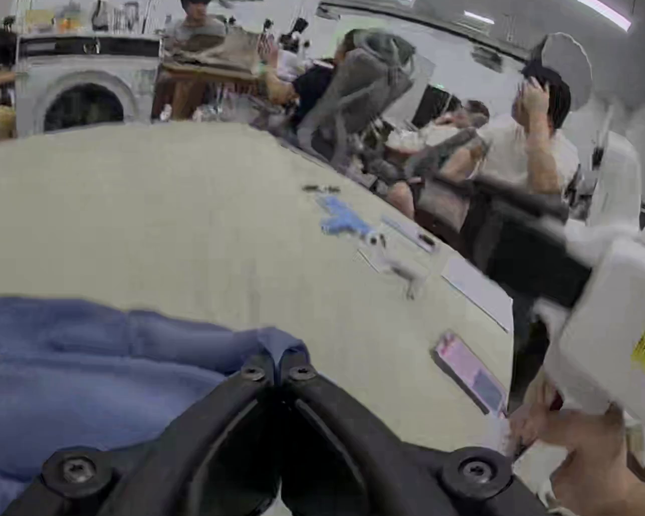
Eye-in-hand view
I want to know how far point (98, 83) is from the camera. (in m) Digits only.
0.692
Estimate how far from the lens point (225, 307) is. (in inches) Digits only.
13.0
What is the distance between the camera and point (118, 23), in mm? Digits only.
652
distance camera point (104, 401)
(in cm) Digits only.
15.8
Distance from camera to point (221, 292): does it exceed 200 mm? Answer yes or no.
yes
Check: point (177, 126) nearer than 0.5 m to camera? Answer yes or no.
no
